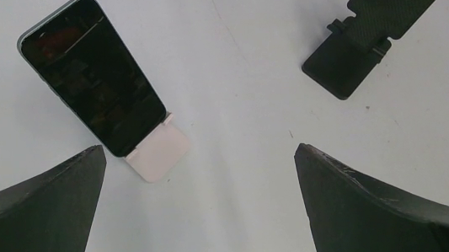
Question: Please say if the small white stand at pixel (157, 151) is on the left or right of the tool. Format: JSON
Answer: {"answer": "left"}

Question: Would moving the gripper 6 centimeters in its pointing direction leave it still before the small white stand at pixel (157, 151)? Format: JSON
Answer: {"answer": true}

